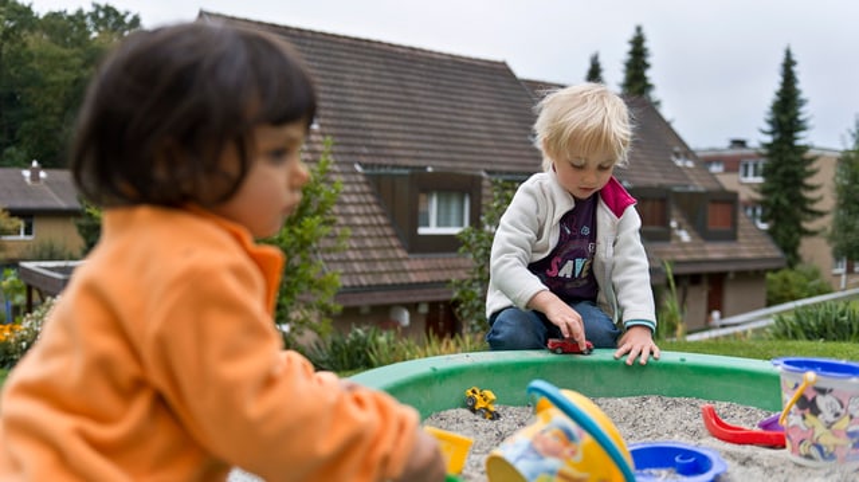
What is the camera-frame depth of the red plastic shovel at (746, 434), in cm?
211.7
